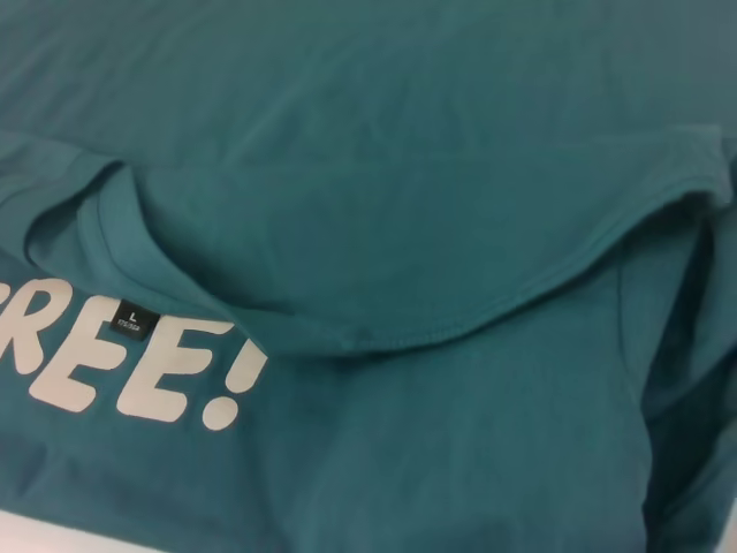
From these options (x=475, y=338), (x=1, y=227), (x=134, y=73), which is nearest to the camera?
(x=475, y=338)

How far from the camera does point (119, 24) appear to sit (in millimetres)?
444

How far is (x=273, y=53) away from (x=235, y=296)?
0.540 ft

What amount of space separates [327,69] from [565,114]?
130mm

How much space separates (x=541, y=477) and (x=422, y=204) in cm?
13.0

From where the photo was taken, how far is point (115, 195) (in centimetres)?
34.7

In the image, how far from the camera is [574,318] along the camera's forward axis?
25.0 centimetres

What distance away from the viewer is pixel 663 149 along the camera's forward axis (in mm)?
285

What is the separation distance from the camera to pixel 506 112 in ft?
1.063

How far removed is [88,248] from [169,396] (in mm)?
102

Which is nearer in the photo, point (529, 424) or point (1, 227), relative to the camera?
point (529, 424)

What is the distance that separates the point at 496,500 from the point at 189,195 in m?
0.206

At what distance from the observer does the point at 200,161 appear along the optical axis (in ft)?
1.148

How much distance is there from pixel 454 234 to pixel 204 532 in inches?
5.77

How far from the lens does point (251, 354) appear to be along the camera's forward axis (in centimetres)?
27.3

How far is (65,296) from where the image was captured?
1.024 ft

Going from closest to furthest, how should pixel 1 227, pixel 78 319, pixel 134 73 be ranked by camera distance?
pixel 78 319 < pixel 1 227 < pixel 134 73

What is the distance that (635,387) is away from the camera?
0.227 metres

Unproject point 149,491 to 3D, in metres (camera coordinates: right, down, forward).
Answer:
(-0.080, 0.075, 0.248)

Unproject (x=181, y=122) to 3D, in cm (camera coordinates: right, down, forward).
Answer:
(-10.3, -8.3, 37.2)

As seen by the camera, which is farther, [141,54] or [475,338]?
[141,54]

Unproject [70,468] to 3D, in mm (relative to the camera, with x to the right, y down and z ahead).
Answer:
(-113, 70, 261)

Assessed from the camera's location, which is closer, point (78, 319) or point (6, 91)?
point (78, 319)
